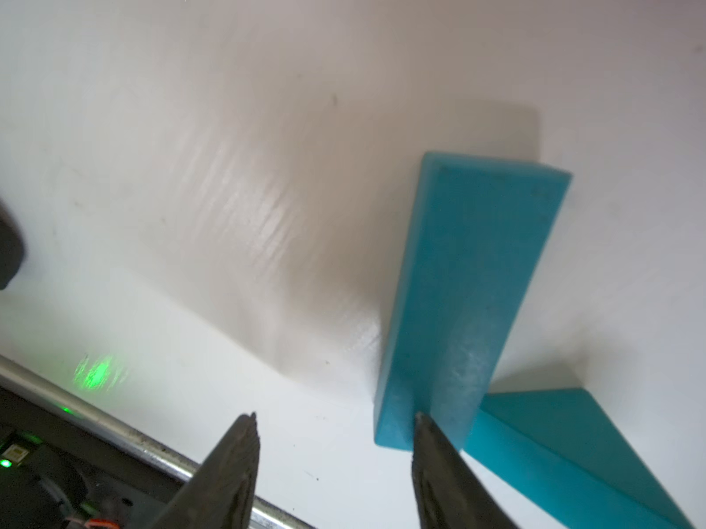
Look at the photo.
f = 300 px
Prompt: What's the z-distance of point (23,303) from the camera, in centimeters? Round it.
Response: Its depth is about 11 cm.

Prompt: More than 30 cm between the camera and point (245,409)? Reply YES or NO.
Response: NO

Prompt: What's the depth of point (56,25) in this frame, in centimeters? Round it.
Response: 7 cm, roughly.

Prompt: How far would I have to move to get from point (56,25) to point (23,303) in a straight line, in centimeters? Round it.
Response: Around 10 cm.

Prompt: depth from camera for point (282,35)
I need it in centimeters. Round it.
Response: 7 cm or so.

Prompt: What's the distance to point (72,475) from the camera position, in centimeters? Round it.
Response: That's 13 cm.

